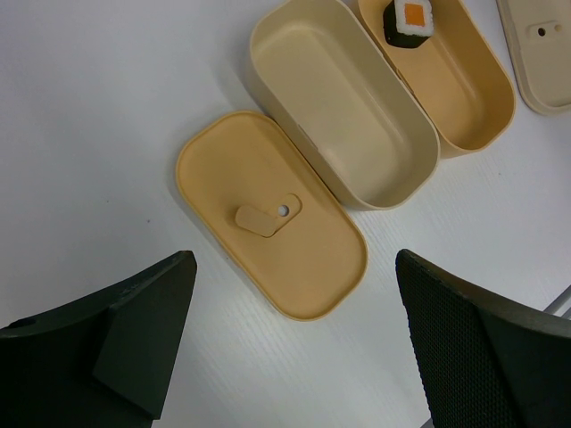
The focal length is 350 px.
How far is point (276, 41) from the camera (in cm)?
30.7
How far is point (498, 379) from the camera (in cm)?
7.4
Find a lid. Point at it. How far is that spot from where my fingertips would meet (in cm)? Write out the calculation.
Where the fingertips would meet: at (292, 259), depth ≈ 14.9 cm
Lid: at (244, 178), depth ≈ 29.3 cm
Forward = object depth - fingertip depth = 29.3 - 14.9 = 14.4 cm
Right of the fingertips ≈ -3.9 cm
Down from the fingertips ≈ -4.9 cm
Straight-line distance = √(forward² + right² + down²) = √(14.4² + (-3.9)² + (-4.9)²) = 15.7 cm
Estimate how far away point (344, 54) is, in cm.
31.9
